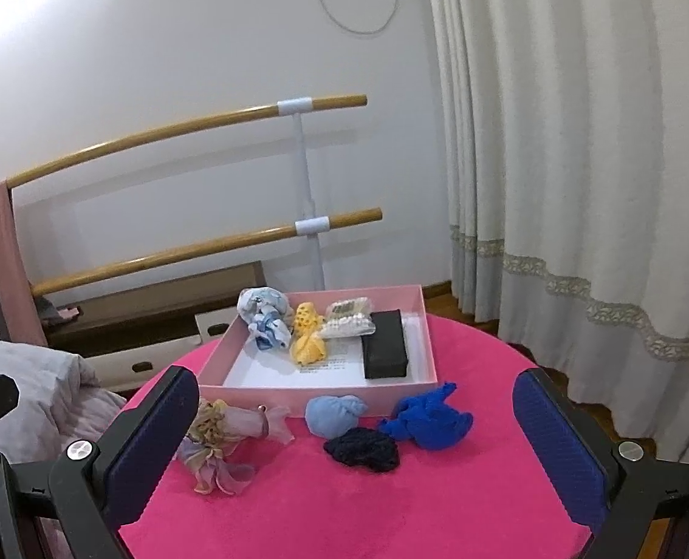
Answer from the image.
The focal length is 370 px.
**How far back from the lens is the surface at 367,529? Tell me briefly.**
The surface at 367,529 appears at a camera distance of 0.273 m.

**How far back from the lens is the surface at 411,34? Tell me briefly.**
The surface at 411,34 appears at a camera distance of 1.456 m.

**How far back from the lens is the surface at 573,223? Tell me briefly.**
The surface at 573,223 appears at a camera distance of 1.051 m.

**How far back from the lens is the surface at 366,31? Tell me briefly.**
The surface at 366,31 appears at a camera distance of 1.407 m.

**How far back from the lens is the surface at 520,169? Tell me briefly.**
The surface at 520,169 appears at a camera distance of 1.195 m.

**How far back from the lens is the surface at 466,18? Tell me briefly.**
The surface at 466,18 appears at a camera distance of 1.090 m.

